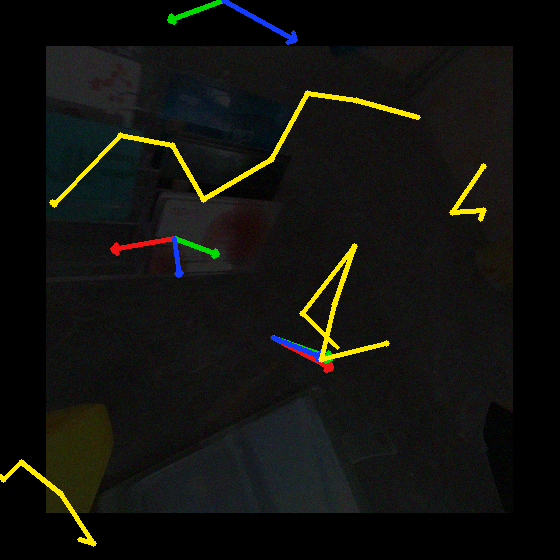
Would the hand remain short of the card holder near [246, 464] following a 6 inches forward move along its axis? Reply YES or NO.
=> NO.
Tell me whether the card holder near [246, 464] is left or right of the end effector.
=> Left.
